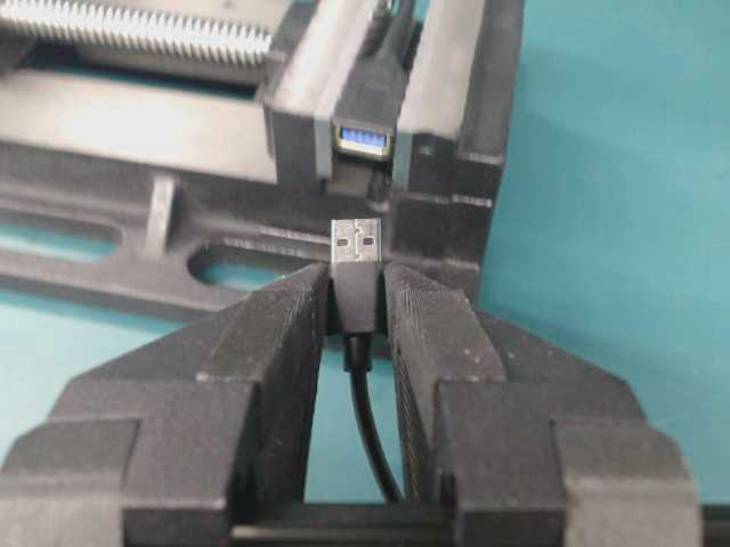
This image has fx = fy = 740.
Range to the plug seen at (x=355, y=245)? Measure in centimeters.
About 16.7 cm
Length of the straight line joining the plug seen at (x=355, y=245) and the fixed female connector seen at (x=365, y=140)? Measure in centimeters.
About 5.3 cm
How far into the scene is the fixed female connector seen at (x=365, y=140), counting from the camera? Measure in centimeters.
About 20.9 cm
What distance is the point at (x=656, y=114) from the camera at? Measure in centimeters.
About 31.0 cm
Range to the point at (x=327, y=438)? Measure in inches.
About 7.8 in
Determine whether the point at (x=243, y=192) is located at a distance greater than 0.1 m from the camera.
Yes
